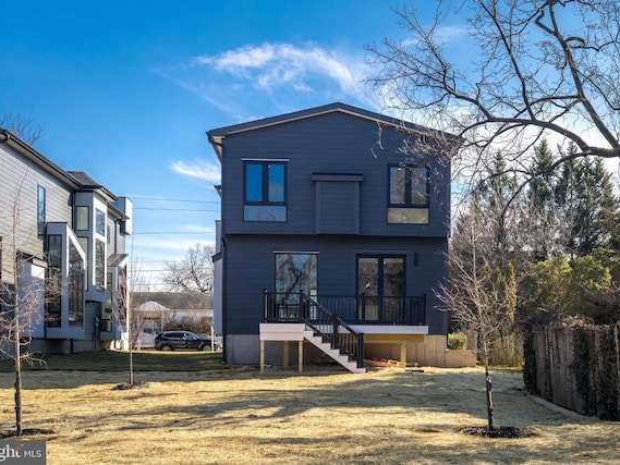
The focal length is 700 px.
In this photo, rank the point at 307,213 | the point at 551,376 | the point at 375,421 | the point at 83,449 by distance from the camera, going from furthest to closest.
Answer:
the point at 307,213
the point at 551,376
the point at 375,421
the point at 83,449

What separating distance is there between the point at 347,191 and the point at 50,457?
15.1 m

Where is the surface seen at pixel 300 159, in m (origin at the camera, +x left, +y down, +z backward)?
(0.31, -2.31, -22.10)

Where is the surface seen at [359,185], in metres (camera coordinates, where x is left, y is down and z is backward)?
(-1.54, -1.47, -21.97)

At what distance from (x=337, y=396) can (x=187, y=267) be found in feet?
206

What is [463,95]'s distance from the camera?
12659 mm

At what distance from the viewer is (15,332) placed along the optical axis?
9585 mm

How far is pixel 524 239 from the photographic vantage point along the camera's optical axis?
37786 millimetres

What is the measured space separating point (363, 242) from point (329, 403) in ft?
32.9

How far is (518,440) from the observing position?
9261 mm

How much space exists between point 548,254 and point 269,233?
22698mm

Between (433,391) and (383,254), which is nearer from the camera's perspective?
(433,391)

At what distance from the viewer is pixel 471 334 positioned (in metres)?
25.0

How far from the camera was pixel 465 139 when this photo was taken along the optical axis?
12737 mm

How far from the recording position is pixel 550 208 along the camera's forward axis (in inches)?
1639

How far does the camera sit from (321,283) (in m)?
22.1

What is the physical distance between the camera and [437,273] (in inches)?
881

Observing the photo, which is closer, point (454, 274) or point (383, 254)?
point (383, 254)

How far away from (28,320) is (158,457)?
3831 millimetres

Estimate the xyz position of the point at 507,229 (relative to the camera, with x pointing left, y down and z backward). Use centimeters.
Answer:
(-955, -16, -3372)

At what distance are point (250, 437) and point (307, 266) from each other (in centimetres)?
1299

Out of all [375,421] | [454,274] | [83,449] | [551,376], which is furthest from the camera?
[454,274]

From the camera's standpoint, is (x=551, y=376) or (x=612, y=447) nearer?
(x=612, y=447)
